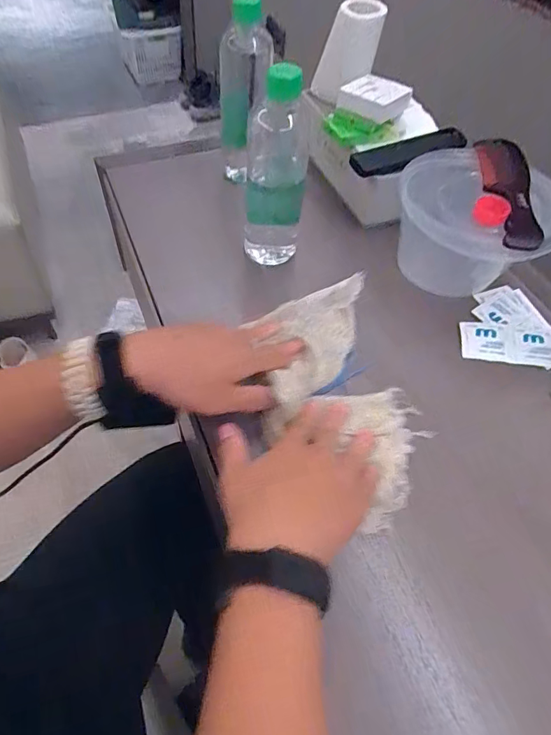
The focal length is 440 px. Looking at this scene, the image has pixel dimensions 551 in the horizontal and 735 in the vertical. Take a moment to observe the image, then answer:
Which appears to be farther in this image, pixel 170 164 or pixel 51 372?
pixel 170 164

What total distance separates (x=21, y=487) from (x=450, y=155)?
3.659ft

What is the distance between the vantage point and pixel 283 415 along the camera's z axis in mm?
393

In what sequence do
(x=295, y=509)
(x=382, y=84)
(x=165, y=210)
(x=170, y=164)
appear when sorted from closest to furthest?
(x=295, y=509)
(x=382, y=84)
(x=170, y=164)
(x=165, y=210)

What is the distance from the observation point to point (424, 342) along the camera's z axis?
497 mm

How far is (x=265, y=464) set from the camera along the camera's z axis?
32.2 centimetres

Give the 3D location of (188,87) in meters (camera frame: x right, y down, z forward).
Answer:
(-0.479, -1.464, 2.560)

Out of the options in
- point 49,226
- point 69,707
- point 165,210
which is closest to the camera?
point 69,707

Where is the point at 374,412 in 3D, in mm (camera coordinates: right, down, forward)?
(93, 46, 423)

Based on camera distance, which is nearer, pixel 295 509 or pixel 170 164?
pixel 295 509

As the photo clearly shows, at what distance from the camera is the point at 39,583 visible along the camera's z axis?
1.686ft

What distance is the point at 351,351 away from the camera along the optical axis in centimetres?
48.0

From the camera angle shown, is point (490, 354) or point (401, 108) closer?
point (490, 354)

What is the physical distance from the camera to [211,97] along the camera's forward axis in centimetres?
232.4

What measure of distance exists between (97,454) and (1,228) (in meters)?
0.949

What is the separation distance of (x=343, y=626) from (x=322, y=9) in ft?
3.697

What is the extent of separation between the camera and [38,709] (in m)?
0.452

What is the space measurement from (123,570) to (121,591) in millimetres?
29

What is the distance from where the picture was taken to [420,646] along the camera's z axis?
0.307 metres

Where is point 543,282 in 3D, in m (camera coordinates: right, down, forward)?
(0.734, -0.216, 1.326)

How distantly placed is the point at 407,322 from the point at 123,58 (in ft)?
8.543

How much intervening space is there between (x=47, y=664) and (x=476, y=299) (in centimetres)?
69.3

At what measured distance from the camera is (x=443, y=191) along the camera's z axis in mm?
523
